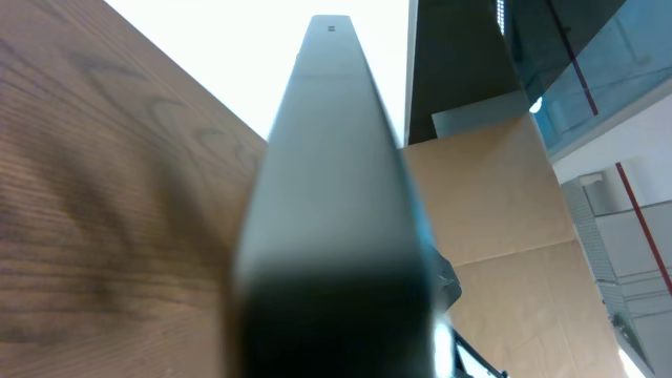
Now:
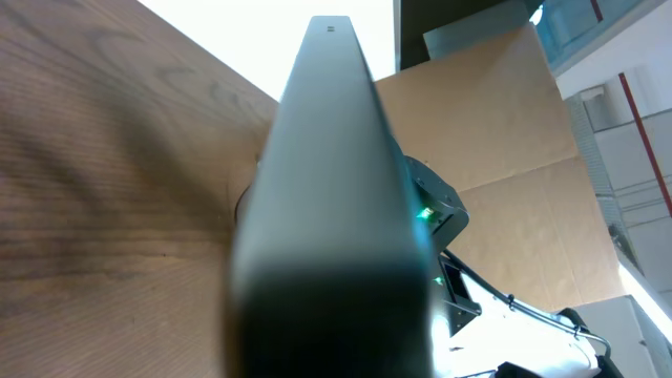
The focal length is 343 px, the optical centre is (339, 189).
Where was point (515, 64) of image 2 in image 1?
[515, 149]
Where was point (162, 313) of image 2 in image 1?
[169, 359]
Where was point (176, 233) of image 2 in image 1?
[191, 282]
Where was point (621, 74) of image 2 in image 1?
[617, 163]
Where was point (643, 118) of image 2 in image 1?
[641, 207]
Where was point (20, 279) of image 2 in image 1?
[62, 311]
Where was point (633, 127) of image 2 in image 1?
[633, 215]
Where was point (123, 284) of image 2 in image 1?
[140, 325]
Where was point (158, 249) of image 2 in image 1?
[173, 295]
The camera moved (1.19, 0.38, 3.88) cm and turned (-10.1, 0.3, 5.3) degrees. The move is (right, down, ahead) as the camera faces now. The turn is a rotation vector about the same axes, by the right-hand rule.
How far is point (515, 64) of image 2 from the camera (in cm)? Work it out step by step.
Same point in image 1: (515, 149)
Lens distortion: small
With the camera's turn undone = (515, 149) rotated by (10.1, -0.3, -5.3) degrees = (513, 69)
Disparity in y = 69 - 64 = 5 px, too small to triangulate
Depth by eye ≈ 101.2 cm
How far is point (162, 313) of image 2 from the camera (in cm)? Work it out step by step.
Same point in image 1: (169, 359)
Lens distortion: small
With the camera's turn undone = (169, 359) rotated by (10.1, -0.3, -5.3) degrees = (191, 303)
Disparity in x = 191 - 162 = 29 px
Pixels from centre = 191 - 339 = -148 px
Depth = (focal length * move right - pixels from centre * move ahead) / disparity = (343 * 1.19 - (-148) * 3.88) / 29 = (408.17 - (-574.24)) / 29 = 982.41 / 29 = 33.9 cm
